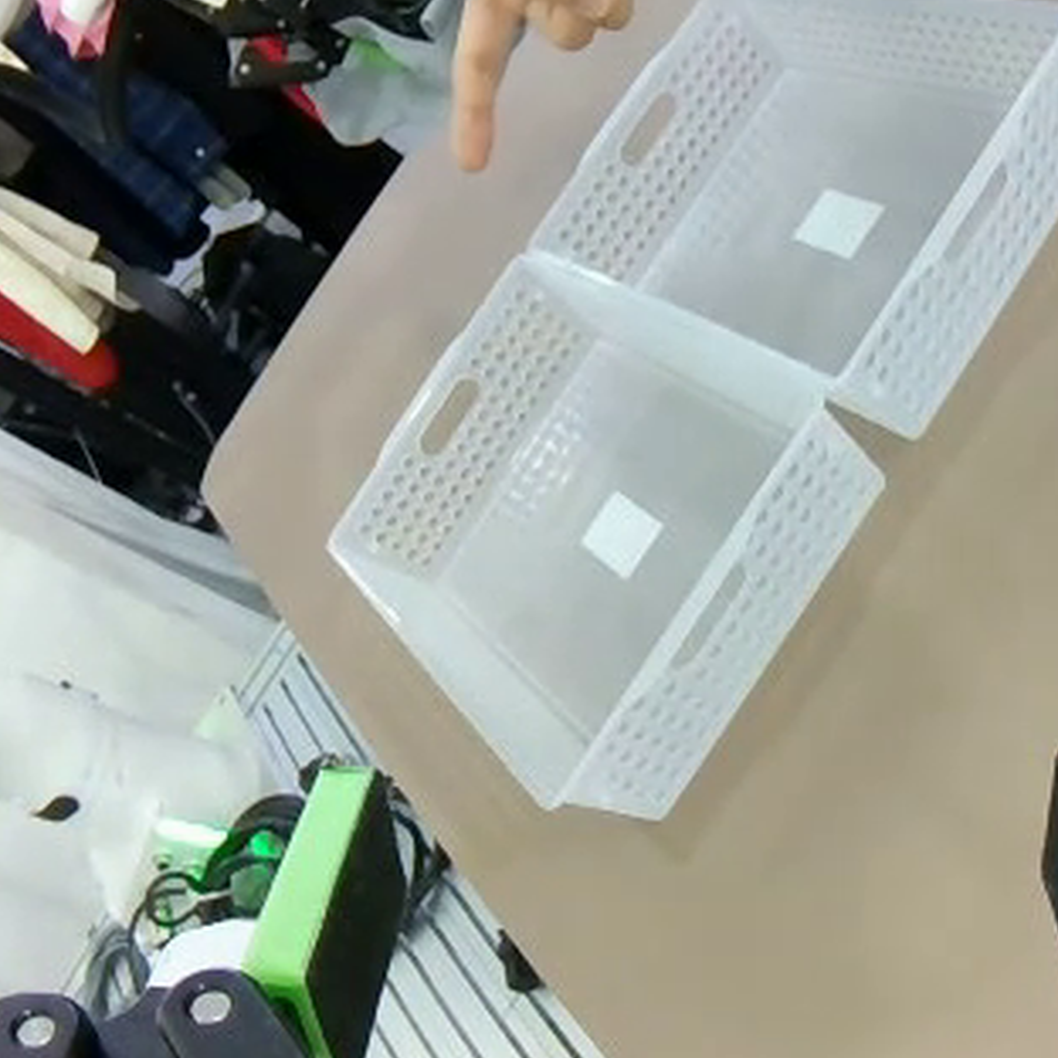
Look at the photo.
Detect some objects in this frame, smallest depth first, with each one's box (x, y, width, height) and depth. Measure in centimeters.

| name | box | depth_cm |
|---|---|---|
| white plastic basket | [329, 258, 553, 559] | 68.4 |
| blue cloth | [3, 17, 224, 217] | 186.8 |

